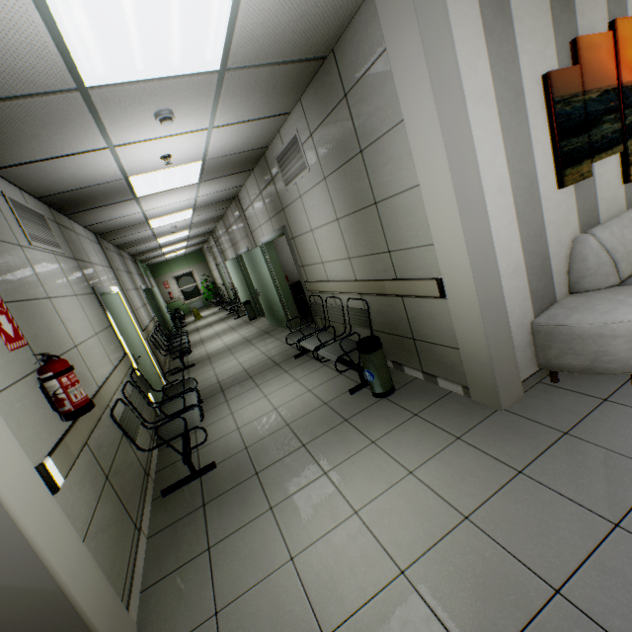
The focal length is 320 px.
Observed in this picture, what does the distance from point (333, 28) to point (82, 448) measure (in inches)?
142

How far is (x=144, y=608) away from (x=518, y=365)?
328 cm

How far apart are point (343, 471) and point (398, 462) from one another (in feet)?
1.50

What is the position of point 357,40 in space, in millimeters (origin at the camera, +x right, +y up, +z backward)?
(331, 2167, -2490)

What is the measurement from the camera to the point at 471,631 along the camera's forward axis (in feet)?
4.63

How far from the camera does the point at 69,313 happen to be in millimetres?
3164

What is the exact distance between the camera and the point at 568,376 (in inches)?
109

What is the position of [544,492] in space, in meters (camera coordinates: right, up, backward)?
(1.37, -1.06, -1.89)

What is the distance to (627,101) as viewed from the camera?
2900 mm

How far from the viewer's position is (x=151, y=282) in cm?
1458

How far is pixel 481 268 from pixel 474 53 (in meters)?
1.51

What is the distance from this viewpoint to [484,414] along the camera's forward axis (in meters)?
2.68

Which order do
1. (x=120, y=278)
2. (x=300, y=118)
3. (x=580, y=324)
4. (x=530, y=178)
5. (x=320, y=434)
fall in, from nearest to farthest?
(x=580, y=324)
(x=530, y=178)
(x=320, y=434)
(x=300, y=118)
(x=120, y=278)

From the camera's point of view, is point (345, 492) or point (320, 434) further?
point (320, 434)

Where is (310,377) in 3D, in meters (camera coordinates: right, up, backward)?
(-0.08, -0.89, -4.56)

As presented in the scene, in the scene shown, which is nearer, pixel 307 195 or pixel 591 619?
pixel 591 619

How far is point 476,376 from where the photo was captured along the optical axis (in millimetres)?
2750

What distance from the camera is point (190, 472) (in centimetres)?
330

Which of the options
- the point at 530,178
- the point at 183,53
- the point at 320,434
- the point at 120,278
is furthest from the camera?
the point at 120,278

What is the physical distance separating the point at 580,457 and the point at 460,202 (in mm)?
1858

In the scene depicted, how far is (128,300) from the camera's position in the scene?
6.61 m

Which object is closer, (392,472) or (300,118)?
(392,472)

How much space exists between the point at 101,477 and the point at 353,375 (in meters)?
2.80
